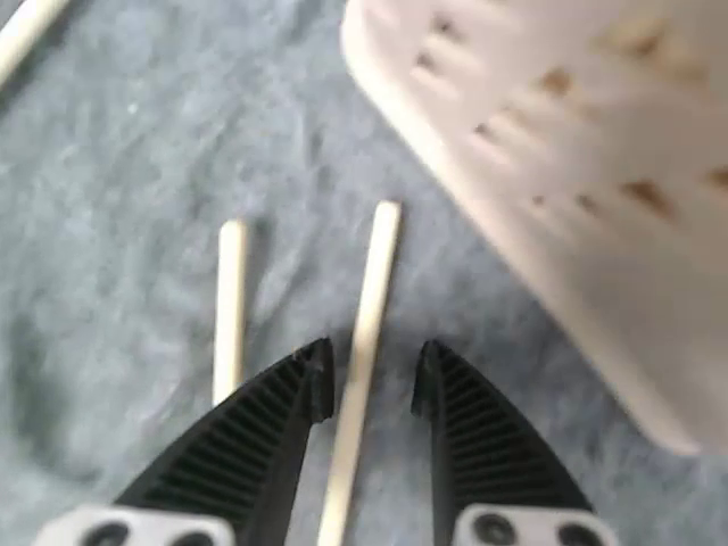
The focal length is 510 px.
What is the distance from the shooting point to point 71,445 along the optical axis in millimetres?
120

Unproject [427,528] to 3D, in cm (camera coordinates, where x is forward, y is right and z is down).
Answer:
(13.0, 1.3, 6.4)

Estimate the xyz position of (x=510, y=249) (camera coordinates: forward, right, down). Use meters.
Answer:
(0.122, 0.032, -0.006)

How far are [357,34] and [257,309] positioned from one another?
0.223 feet

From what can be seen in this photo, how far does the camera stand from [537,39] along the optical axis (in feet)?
0.20

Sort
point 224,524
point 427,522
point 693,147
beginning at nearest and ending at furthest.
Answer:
point 693,147 → point 224,524 → point 427,522

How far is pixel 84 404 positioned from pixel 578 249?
114 mm

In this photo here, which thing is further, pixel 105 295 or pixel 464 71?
pixel 105 295

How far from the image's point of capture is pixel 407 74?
103 millimetres

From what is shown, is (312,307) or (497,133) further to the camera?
(312,307)

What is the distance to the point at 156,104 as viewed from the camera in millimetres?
118

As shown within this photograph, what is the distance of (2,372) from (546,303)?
12.9 centimetres

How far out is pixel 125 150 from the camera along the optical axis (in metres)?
0.12

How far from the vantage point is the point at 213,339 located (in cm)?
12.2

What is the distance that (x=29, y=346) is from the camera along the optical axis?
0.12 metres

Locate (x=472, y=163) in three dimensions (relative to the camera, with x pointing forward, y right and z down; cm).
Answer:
(11.0, 2.1, -2.4)

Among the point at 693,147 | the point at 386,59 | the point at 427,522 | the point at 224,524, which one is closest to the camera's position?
the point at 693,147

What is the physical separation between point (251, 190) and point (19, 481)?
87mm

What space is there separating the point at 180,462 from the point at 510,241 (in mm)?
83

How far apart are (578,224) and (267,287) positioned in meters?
0.07

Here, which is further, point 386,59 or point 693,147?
point 386,59

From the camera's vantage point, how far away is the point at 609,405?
0.13 meters

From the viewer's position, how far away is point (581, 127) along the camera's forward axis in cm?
6.5
